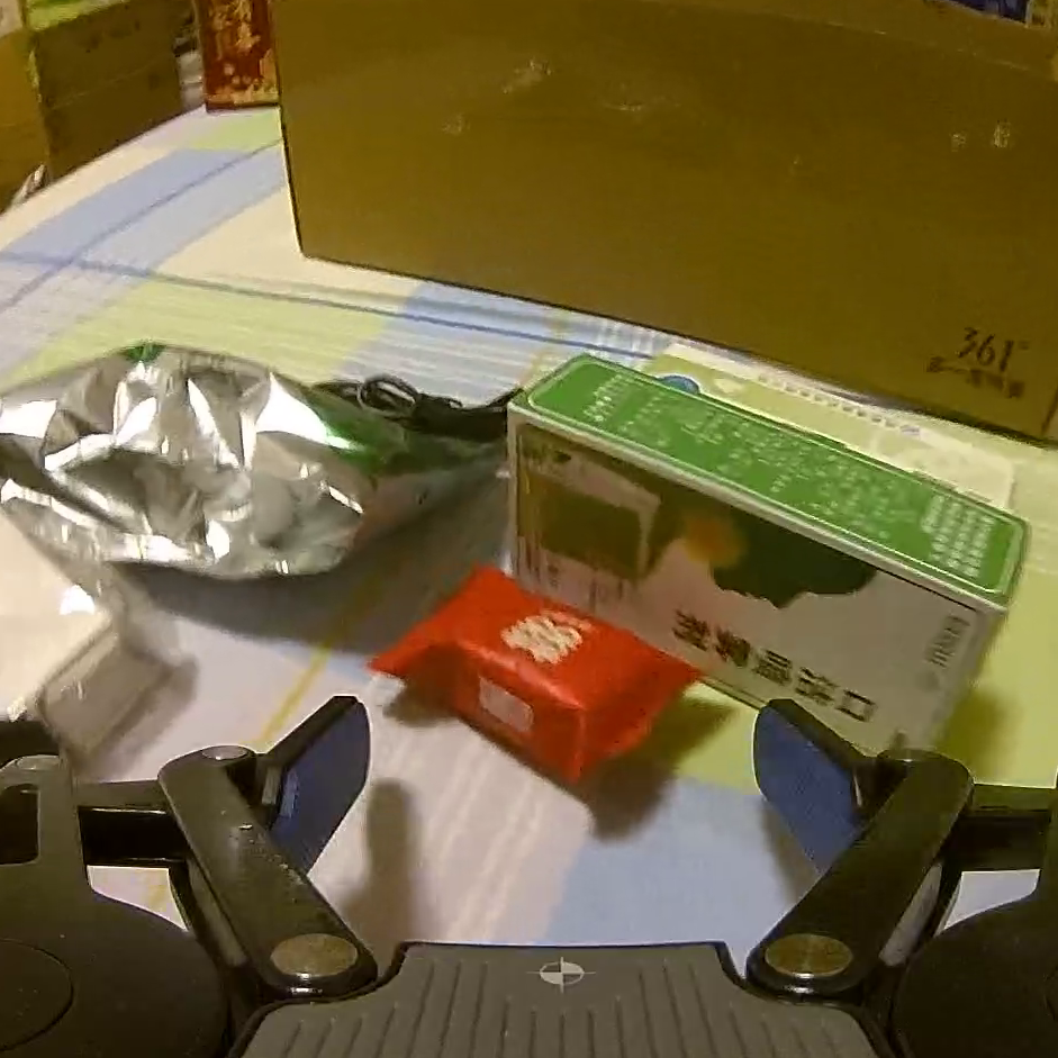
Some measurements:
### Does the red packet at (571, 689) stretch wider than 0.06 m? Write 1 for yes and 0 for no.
0

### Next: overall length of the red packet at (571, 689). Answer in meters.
around 0.051 m

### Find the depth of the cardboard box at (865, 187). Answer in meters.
The cardboard box at (865, 187) sits about 0.247 m away.

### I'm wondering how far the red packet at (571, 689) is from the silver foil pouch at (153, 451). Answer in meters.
0.127 m or so.

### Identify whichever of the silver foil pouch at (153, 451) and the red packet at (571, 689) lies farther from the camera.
the silver foil pouch

